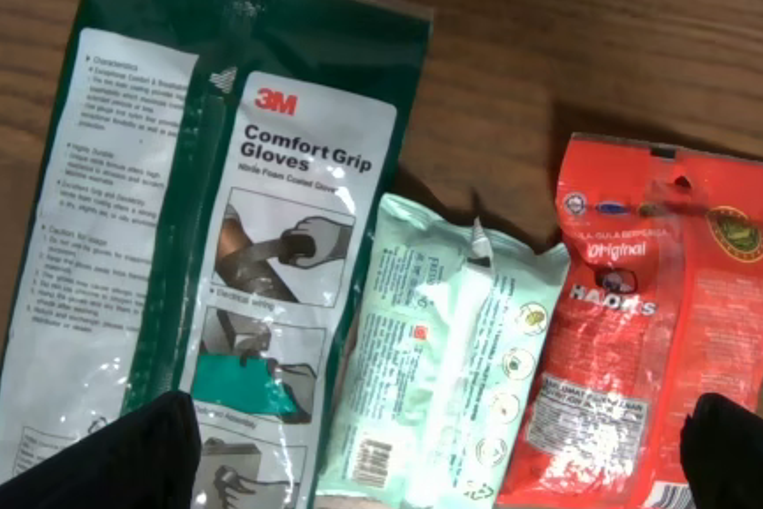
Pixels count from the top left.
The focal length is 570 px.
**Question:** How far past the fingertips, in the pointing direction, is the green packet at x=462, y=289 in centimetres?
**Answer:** roughly 12.0 cm

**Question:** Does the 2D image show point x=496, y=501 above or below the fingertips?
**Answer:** below

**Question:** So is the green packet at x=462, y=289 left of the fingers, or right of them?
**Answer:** right

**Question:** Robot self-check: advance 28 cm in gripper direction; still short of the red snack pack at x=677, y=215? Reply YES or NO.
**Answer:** NO

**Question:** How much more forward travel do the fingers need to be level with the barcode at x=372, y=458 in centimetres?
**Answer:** roughly 9.4 cm

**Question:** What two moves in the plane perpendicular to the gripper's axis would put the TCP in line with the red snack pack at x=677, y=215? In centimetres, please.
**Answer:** 9.8 cm to the right / 2.7 cm down

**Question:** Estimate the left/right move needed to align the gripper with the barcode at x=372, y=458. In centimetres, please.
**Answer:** 2.5 cm to the left

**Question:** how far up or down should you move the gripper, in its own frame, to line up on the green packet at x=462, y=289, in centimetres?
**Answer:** 5.1 cm down

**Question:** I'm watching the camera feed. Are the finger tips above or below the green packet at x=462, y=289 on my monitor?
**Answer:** below

